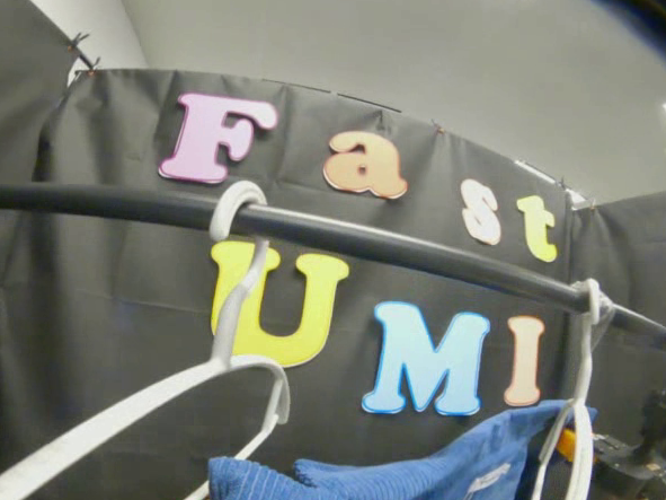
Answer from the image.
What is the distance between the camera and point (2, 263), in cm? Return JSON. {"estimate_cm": 58.5}
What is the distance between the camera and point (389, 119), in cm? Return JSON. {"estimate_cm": 115.3}
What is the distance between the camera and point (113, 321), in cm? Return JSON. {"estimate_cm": 71.2}
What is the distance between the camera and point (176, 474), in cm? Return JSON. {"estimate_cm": 62.6}
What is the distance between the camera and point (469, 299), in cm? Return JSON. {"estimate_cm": 105.3}
